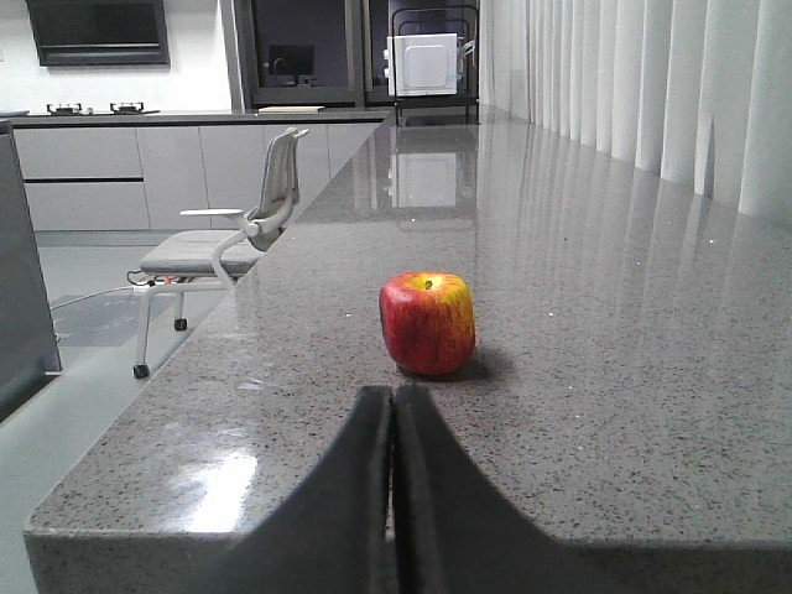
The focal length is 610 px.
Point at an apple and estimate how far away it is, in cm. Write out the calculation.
Pixel: (427, 318)
Endpoints: (426, 272), (426, 374)
Apparent size = 374 - 272 = 102 px
Real size ≈ 7.3 cm
Depth = focal length * real size / apparent size = 610 * 7.3 / 102 = 43.7 cm
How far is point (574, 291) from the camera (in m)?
0.592
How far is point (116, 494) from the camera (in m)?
0.313
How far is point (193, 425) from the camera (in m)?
0.376
